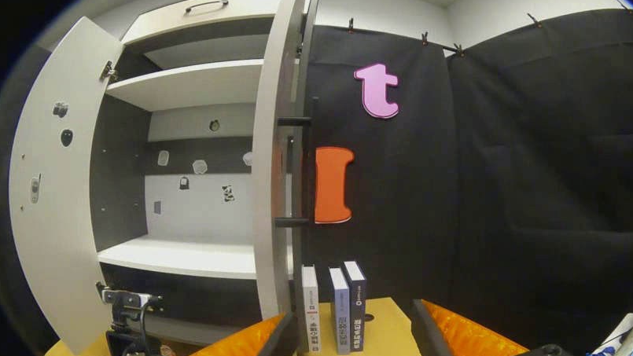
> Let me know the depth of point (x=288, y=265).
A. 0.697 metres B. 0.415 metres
B
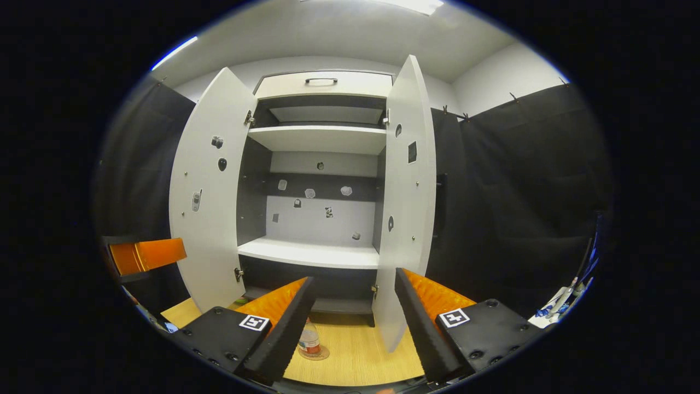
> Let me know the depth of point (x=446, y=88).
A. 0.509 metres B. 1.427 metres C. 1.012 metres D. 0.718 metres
B
